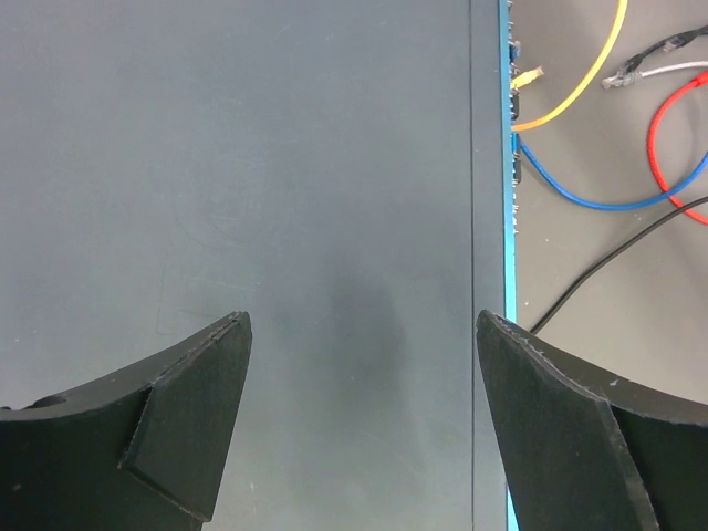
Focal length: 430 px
The 3D distance between point (394, 129) and point (538, 328) comes to 35.9 centimeters.
Measured point to point, point (541, 254) and point (384, 139) are 35.6 centimeters apart.
Looking through the camera, point (394, 129) is about 22.2 centimeters away.
Of point (384, 139) and point (538, 328), the more distant from the viewpoint is point (538, 328).
Point (491, 247) appears at a camera distance of 21.1 centimeters.
Of point (541, 254) and point (139, 356), the one in front from the camera's view is point (139, 356).
